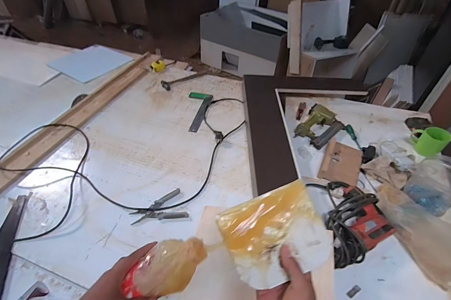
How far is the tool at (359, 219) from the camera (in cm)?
78.9
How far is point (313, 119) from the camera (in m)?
1.091
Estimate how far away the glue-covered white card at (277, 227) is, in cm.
37.7
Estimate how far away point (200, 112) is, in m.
1.248
